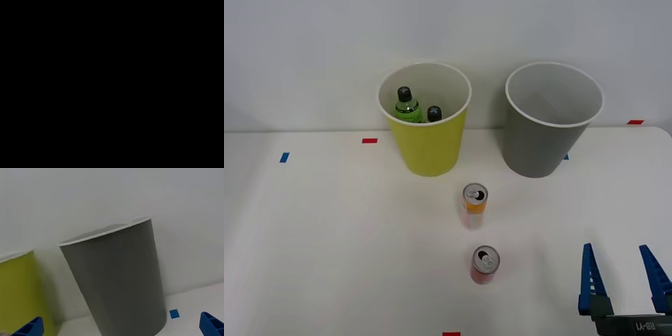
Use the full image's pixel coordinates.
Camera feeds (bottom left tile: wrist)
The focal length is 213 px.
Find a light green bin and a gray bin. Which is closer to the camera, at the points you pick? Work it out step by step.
Light green bin: pixel (17, 296), depth ≈ 44.1 cm
Gray bin: pixel (116, 281), depth ≈ 38.1 cm
Depths: 38.1 < 44.1
Answer: gray bin
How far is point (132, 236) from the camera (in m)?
0.368
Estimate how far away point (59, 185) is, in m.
0.521
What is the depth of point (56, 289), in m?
0.599
